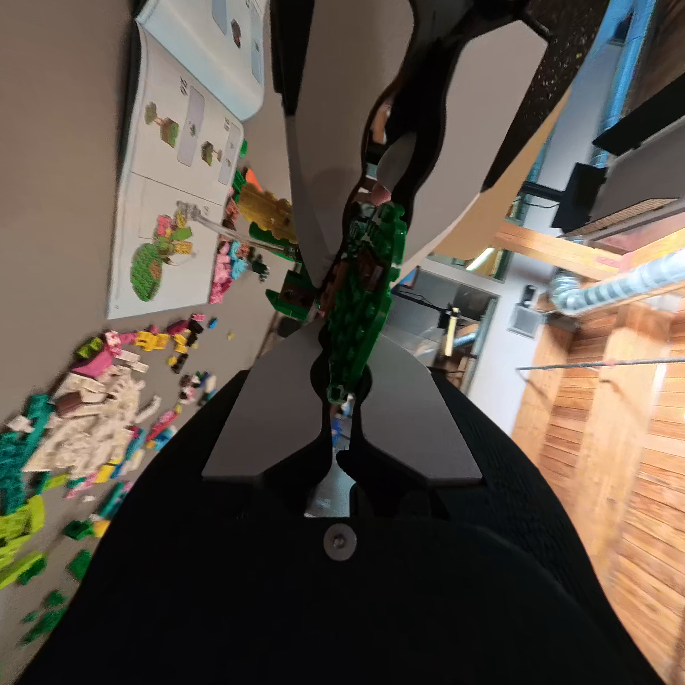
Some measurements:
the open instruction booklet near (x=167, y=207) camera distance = 9.7 in.
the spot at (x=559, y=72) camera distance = 3.4 in.
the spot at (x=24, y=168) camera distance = 6.0 in.
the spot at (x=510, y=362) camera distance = 153.7 in.
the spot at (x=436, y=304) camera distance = 160.5 in.
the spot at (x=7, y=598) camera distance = 9.2 in.
